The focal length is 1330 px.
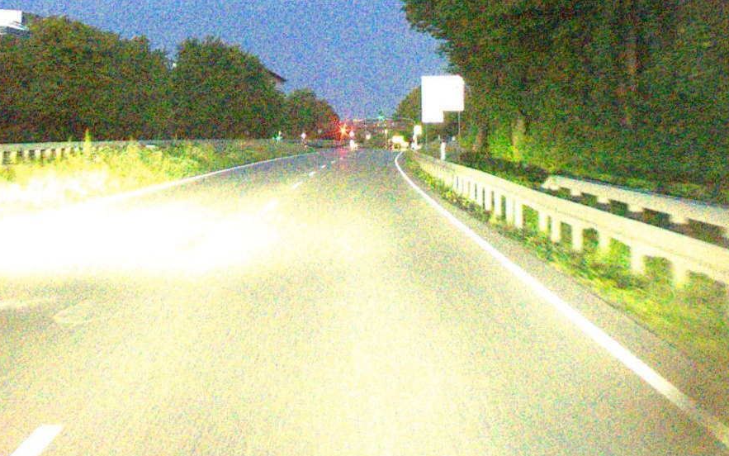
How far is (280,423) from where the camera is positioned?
7.14 meters

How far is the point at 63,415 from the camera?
7.19 metres

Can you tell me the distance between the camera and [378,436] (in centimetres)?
689

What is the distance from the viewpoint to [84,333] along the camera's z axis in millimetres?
10091

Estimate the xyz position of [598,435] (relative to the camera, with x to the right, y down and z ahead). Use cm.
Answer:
(119, 100, 686)

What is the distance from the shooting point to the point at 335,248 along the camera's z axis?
17.7 m

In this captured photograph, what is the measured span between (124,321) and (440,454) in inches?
188

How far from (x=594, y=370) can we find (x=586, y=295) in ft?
14.0

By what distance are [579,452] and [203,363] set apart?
3149 millimetres

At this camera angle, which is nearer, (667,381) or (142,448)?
(142,448)

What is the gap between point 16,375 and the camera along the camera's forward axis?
827 cm

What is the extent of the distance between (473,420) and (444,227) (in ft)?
47.8

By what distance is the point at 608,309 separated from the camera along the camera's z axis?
11.9 m

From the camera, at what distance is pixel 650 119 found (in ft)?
77.6

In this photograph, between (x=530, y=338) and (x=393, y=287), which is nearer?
(x=530, y=338)

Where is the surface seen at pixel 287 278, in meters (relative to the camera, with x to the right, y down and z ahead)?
(-0.80, 0.50, 13.98)

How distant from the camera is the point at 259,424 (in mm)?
7082

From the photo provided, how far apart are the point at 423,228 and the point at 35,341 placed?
40.2 feet

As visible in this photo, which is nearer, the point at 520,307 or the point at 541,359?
the point at 541,359

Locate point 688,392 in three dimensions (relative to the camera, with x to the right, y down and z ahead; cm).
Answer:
(193, 93, 804)

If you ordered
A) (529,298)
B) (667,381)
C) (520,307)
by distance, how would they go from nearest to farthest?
(667,381) → (520,307) → (529,298)

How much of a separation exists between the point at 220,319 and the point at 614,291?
4398 millimetres

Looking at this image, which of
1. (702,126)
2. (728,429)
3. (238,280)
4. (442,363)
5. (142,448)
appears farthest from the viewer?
(702,126)
